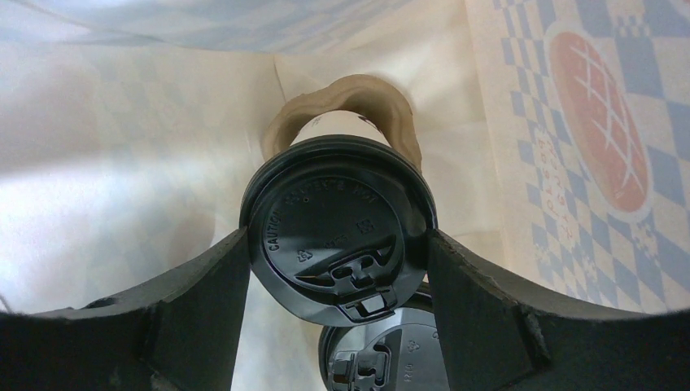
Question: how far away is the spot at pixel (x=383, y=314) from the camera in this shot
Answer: 6 inches

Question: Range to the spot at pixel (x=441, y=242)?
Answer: 5 inches

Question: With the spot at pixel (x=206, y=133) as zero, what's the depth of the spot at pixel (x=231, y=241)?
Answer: -5 inches

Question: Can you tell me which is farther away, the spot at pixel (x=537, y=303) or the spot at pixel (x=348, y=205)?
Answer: the spot at pixel (x=348, y=205)

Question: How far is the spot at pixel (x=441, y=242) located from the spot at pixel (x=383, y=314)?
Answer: 2 inches

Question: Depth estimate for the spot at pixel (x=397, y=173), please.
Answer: 5 inches

